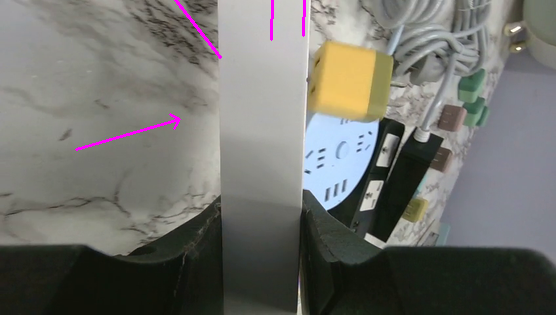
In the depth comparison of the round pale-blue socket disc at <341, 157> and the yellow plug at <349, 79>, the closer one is the yellow plug.
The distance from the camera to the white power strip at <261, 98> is 9.7 cm.
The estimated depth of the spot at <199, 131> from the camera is 16.7 cm.
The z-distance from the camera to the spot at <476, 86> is 46.6 cm.
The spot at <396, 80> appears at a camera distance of 31.5 cm.
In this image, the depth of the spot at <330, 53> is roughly 16.5 cm.
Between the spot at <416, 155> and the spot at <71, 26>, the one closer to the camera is the spot at <71, 26>.
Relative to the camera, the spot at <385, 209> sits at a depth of 33.4 cm.
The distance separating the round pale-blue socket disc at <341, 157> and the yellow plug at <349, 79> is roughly 8.0 cm.
